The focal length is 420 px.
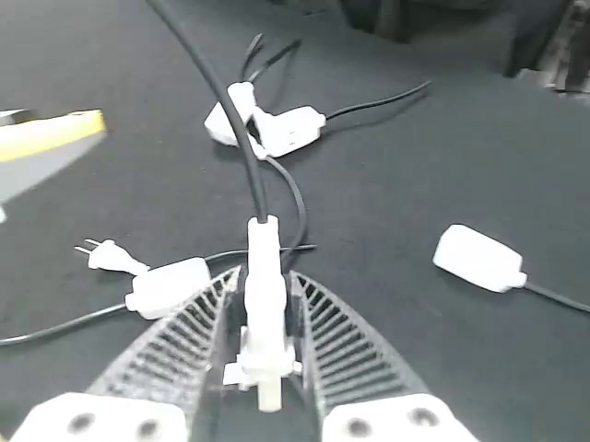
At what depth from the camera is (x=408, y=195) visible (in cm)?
33.1

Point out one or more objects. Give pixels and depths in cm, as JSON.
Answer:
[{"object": "white outlet socket", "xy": [479, 259], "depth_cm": 28.7}, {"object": "white block", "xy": [167, 285], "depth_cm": 27.8}, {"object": "white two-prong plug", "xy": [260, 304], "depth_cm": 11.8}, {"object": "loose plug", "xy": [102, 255], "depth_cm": 30.1}]

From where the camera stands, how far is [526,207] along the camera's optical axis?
0.320 m

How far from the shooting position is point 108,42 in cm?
46.2

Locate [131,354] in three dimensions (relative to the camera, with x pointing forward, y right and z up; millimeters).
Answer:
(89, -33, -30)

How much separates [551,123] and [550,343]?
0.199m

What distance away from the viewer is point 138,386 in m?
0.082

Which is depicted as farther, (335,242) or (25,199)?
(25,199)

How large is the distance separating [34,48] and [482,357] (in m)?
0.526

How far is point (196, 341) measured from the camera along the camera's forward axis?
3.72 inches

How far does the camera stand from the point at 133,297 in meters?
0.280

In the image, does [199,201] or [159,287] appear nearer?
[159,287]

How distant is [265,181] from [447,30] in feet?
0.886

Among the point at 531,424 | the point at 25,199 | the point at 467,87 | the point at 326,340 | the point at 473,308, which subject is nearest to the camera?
the point at 326,340

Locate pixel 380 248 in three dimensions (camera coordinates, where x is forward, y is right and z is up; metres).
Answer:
(0.307, 0.066, -0.024)

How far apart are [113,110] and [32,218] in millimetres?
128

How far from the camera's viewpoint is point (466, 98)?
15.26 inches

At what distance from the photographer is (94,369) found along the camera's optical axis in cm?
27.1
